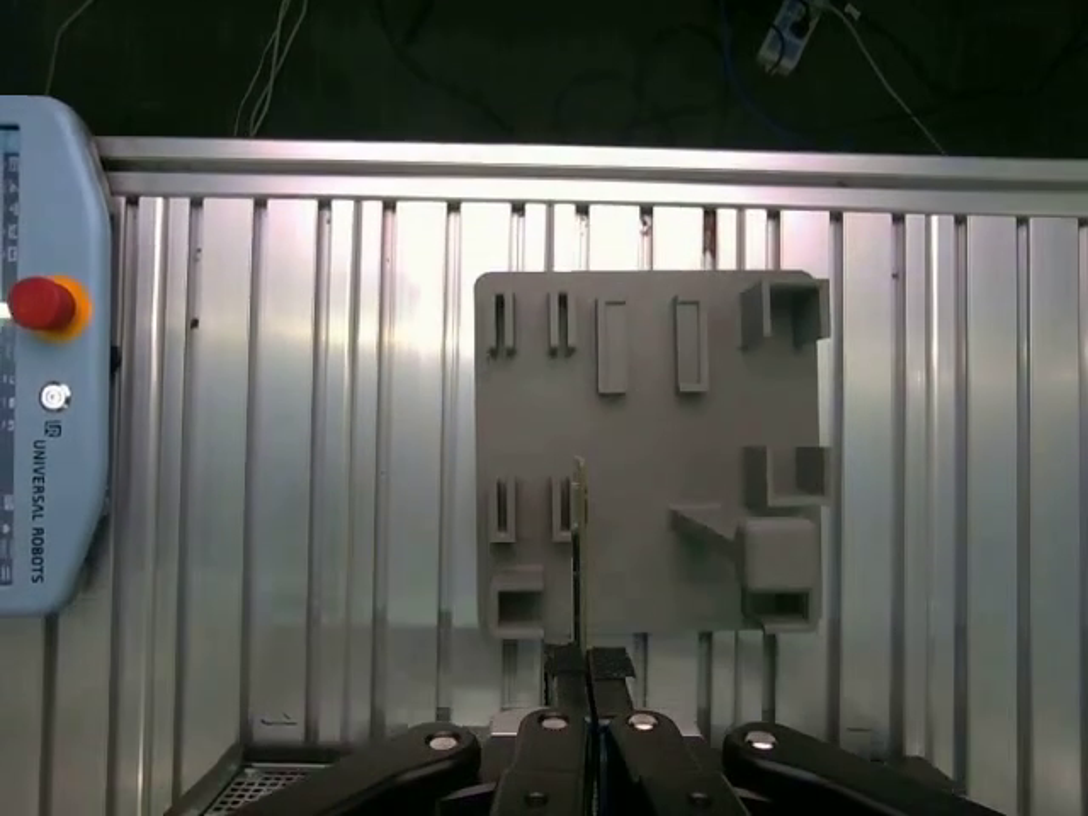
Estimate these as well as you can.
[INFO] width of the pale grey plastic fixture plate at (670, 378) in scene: 0.198 m
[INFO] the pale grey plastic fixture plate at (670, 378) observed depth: 0.405 m
